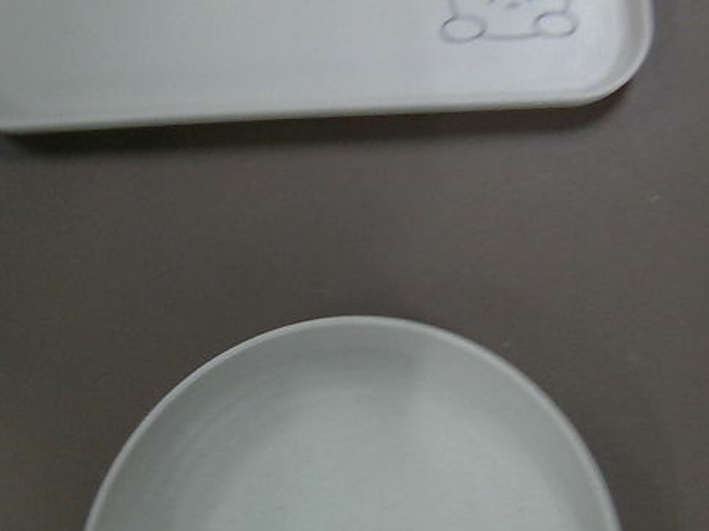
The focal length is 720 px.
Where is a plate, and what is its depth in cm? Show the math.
Pixel: (350, 467)
Opposite edges: (96, 502), (609, 502)
Size in the image = 609 - 96 = 513 px
Real size ≈ 18.6 cm
Depth = focal length · real size / size in the image = 720 · 18.6 / 513 = 26.1 cm
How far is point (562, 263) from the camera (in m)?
0.304
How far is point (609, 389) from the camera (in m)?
0.294
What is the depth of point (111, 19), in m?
0.325
